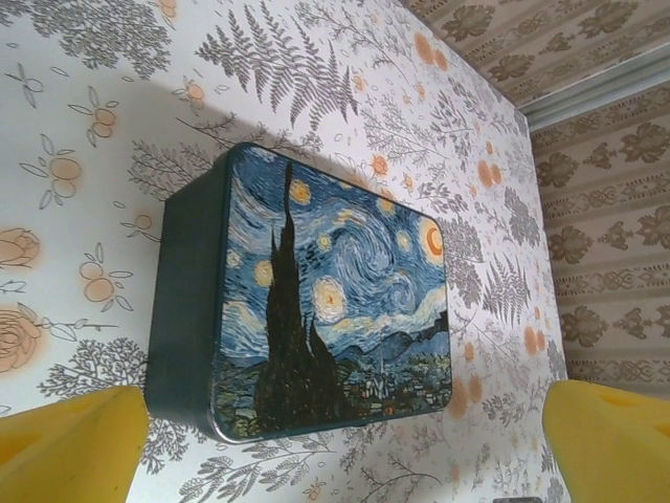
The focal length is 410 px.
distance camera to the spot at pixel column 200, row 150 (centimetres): 25.3
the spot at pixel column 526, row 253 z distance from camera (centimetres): 61.4
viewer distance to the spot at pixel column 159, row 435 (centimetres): 20.6
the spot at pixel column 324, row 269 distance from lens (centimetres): 20.5
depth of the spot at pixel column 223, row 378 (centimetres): 15.7
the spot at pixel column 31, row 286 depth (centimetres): 18.0
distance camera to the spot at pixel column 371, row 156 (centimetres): 37.9
